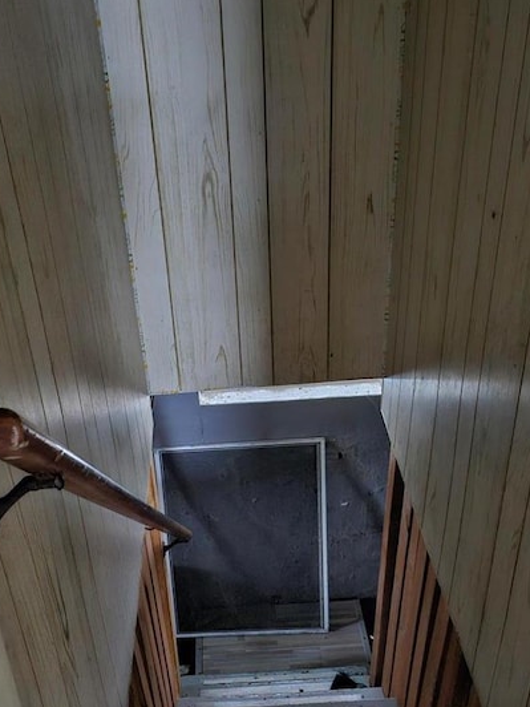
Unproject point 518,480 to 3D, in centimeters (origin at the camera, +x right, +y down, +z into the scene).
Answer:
(48, 25, 138)

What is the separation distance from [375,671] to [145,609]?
1625mm

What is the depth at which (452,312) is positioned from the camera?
179 cm

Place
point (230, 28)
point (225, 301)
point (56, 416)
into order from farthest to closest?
point (225, 301) > point (230, 28) > point (56, 416)

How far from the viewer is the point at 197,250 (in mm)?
2484

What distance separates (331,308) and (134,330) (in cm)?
72

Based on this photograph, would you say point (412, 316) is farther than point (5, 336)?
Yes

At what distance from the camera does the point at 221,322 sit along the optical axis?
2.66 meters

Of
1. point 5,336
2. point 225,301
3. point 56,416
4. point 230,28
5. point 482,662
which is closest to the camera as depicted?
point 5,336

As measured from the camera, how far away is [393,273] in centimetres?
252

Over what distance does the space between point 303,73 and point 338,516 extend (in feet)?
9.57

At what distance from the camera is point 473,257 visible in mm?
1584

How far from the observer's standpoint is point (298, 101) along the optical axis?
223cm

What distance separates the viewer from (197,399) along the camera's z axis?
159 inches

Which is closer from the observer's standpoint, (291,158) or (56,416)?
(56,416)

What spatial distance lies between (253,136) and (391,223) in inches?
21.3

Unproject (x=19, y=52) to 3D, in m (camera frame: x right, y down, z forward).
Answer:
(-0.41, -0.49, 1.21)

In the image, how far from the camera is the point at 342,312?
2.64 m

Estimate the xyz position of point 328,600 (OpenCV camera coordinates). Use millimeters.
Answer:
(431, 1663, 4694)

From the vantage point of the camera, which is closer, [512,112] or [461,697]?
[512,112]

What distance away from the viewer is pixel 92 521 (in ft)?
5.25

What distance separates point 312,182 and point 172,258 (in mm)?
537

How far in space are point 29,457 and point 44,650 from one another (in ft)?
1.40
